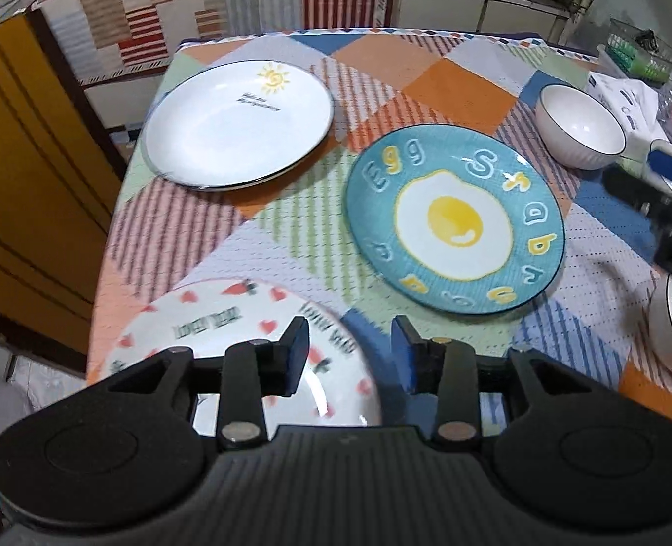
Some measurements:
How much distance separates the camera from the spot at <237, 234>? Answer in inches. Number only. 12.5
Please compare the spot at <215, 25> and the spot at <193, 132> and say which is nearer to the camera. spot at <193, 132>
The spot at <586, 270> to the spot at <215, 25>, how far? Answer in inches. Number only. 51.5
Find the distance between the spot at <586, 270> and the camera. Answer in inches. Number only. 12.0
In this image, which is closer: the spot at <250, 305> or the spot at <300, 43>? spot at <250, 305>
